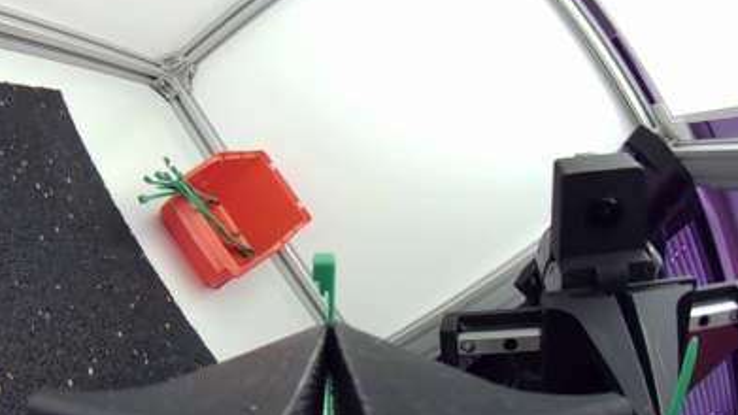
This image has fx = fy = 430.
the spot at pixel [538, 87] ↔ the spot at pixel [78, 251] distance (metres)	0.788
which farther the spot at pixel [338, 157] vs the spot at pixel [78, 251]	spot at pixel [338, 157]
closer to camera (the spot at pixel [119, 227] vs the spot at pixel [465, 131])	spot at pixel [119, 227]
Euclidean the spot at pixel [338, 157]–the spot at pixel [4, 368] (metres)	0.670
